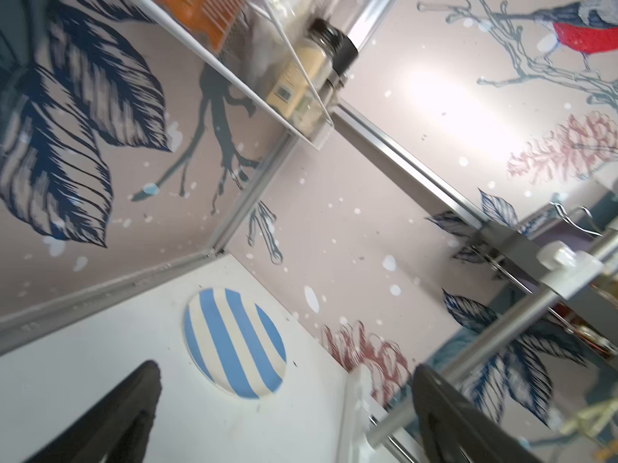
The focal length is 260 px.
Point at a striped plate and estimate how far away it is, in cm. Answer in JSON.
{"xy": [232, 336], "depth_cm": 43.2}
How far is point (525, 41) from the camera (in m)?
0.465
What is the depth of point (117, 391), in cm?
8.0
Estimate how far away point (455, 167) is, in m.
0.527
